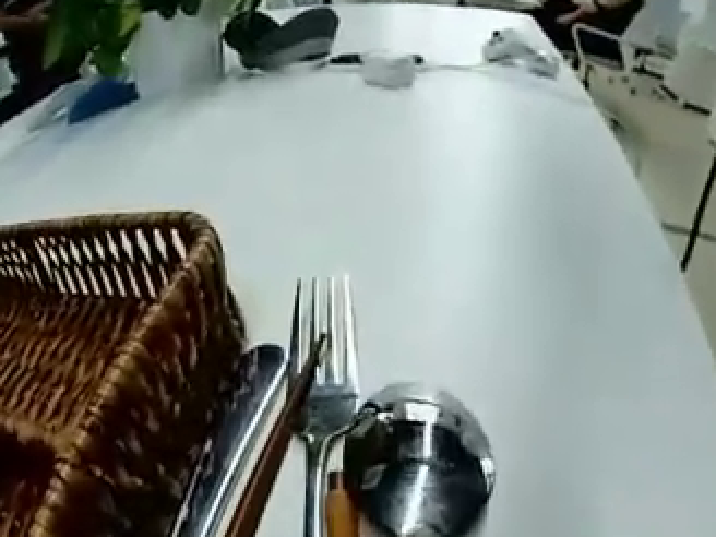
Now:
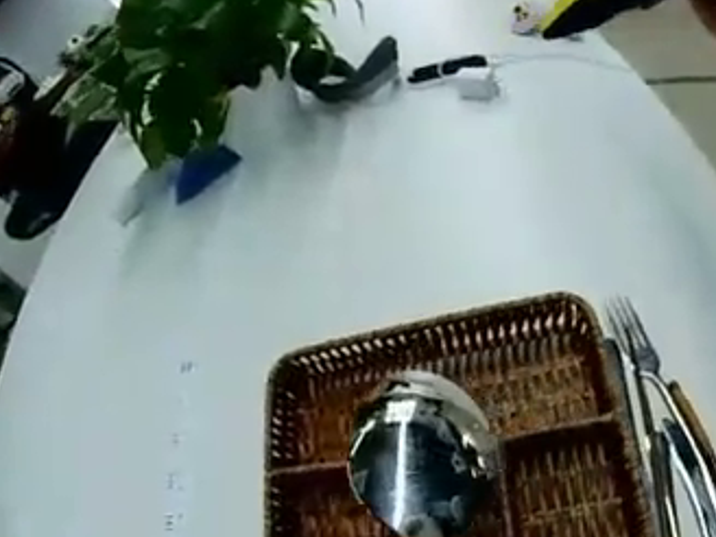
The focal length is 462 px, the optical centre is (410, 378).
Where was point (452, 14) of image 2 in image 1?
[438, 37]
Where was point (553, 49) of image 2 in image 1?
[513, 74]
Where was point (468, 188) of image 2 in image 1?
[278, 143]
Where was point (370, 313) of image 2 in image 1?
hidden
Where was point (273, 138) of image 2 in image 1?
[176, 84]
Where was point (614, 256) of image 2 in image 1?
[397, 241]
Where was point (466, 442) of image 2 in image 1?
moved
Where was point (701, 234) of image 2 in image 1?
[586, 257]
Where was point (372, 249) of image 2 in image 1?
[131, 182]
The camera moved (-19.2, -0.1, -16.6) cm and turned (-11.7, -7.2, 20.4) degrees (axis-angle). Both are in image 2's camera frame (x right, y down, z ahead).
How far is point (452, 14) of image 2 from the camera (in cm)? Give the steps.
Same point in image 1: (438, 37)
Lens distortion: too large to triangulate
Estimated depth: about 68.1 cm
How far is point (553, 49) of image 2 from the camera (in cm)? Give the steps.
Same point in image 1: (513, 74)
Lens distortion: too large to triangulate
Estimated depth: about 54.3 cm
